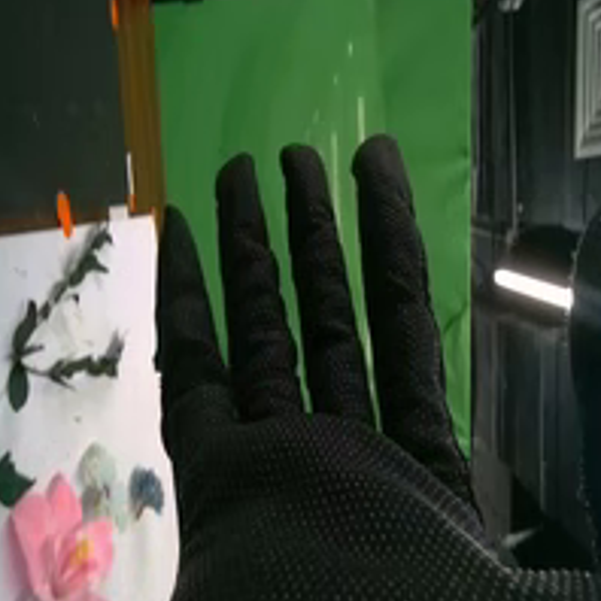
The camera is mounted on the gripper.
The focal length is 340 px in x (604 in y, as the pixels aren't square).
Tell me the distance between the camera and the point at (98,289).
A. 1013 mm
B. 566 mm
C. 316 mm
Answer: C
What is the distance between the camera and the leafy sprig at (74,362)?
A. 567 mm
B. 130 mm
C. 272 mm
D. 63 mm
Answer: C
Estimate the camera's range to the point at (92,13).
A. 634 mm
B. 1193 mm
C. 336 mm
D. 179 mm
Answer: C
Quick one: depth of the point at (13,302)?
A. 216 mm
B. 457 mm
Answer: A
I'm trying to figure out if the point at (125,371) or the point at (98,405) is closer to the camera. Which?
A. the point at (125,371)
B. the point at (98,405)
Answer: B
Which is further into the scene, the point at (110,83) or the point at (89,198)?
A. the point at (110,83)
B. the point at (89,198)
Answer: A
